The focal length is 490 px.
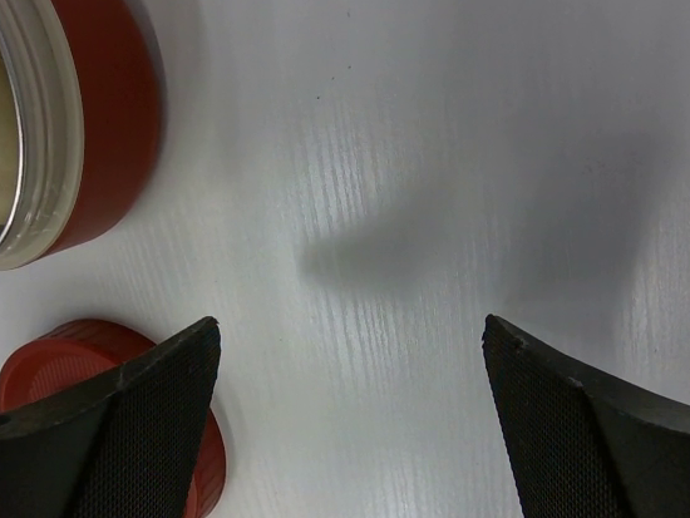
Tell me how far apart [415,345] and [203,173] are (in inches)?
3.88

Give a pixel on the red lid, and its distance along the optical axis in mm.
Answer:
(69, 373), 222 mm

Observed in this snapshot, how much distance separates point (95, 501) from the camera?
8.0 centimetres

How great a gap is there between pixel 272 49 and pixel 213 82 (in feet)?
0.08

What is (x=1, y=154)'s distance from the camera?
0.436 ft

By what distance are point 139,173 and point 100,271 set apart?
0.06 metres

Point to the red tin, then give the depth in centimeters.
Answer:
(94, 109), 14.6 centimeters

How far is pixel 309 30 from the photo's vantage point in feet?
0.50

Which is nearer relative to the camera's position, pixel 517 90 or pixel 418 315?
pixel 517 90

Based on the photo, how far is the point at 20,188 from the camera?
137mm

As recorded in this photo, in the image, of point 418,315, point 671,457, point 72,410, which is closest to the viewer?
point 671,457

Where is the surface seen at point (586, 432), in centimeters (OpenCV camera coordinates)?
(4.2, 3.0, 8.3)

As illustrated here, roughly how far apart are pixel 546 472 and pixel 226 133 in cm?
14.2

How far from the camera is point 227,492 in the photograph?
0.23 metres

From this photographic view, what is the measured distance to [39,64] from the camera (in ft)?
0.43

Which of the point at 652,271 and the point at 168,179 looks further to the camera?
the point at 168,179

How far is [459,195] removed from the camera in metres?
0.15

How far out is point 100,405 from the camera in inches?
3.31

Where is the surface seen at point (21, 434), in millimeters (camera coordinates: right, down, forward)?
(-44, 24, 68)
